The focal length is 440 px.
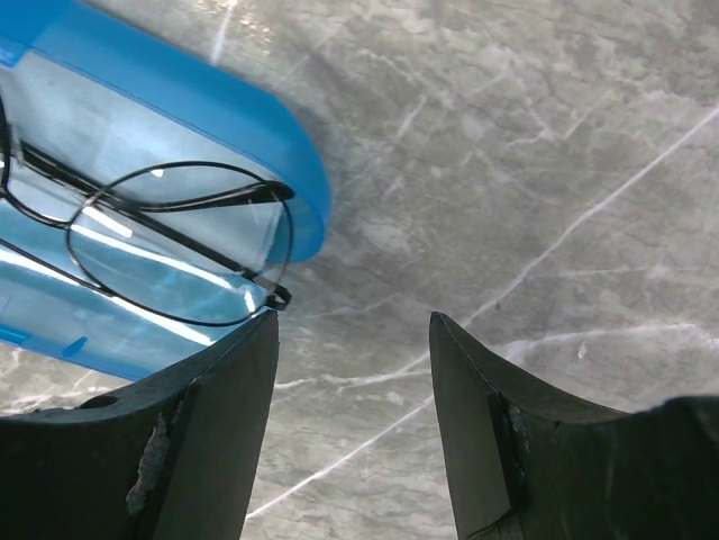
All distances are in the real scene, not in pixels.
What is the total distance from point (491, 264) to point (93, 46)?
14.2cm

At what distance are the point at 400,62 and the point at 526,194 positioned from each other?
0.065m

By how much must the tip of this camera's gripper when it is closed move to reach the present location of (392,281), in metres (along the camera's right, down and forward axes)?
(0.015, -0.013, 0.023)

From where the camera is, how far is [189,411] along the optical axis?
3.02 inches

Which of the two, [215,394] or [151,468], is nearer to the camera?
[151,468]

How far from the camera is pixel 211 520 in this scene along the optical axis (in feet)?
0.289

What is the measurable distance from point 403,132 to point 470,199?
0.114ft

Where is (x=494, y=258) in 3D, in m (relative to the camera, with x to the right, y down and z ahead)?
(0.049, -0.004, 0.172)

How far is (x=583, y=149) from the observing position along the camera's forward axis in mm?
157

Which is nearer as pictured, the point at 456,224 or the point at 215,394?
the point at 215,394

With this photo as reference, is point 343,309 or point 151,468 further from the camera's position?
point 343,309

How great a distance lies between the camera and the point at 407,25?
13.8 cm

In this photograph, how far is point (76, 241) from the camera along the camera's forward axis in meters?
0.157

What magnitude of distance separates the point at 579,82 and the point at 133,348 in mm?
193

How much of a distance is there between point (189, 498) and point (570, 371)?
0.170 metres

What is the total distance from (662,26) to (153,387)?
0.591 ft

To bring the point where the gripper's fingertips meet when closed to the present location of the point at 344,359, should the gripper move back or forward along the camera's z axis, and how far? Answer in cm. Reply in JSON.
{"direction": "forward", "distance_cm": 3.6}

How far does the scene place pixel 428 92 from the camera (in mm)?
146

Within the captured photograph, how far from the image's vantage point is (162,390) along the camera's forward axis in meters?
0.081

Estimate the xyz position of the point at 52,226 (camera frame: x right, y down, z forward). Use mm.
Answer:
(-112, -14, 155)

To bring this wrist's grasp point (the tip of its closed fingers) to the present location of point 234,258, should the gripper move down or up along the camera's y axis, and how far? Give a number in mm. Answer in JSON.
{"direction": "up", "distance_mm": 22}

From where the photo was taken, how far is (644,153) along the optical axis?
159 mm

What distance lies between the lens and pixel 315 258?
167 mm

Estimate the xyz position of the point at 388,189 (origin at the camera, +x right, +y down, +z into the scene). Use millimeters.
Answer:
(7, -28, 158)

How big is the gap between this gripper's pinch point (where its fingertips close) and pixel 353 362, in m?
0.043

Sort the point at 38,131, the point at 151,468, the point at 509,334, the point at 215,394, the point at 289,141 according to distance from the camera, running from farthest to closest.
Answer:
the point at 509,334
the point at 38,131
the point at 289,141
the point at 215,394
the point at 151,468

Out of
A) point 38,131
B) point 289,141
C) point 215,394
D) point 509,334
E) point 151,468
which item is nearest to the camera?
point 151,468
